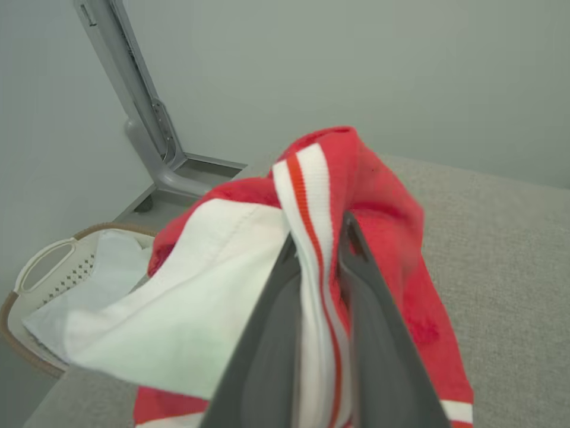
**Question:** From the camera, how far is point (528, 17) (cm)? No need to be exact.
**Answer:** 34 cm

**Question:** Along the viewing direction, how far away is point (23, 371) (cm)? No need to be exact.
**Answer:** 50 cm

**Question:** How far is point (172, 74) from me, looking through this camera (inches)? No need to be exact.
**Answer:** 26 in

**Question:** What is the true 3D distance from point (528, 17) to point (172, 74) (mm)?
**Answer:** 664 mm

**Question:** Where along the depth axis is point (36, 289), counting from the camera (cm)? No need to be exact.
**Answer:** 53 cm

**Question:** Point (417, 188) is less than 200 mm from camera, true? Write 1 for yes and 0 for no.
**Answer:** 0

